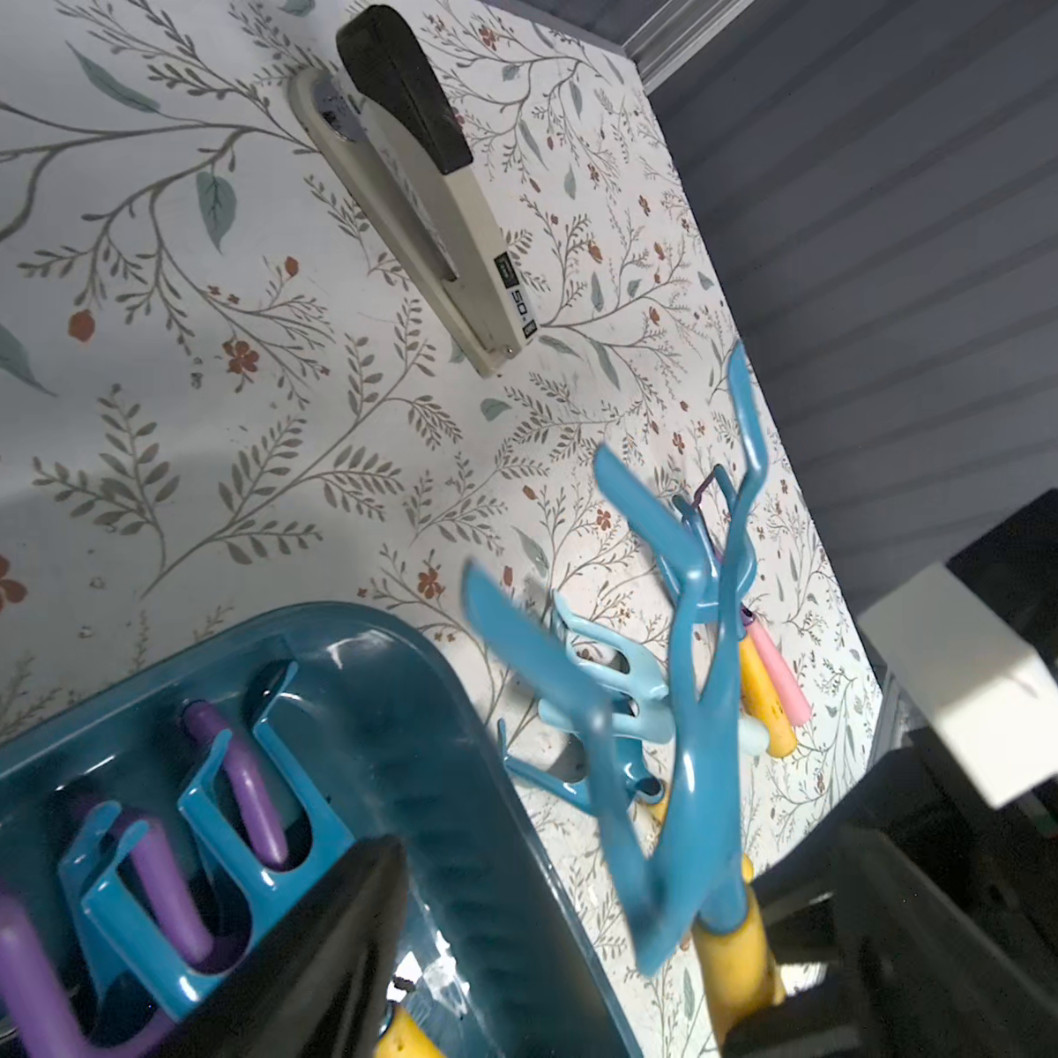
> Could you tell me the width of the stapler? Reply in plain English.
The true width of the stapler is 5.8 cm.
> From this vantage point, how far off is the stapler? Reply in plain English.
The stapler has a depth from the camera of 28.1 cm.
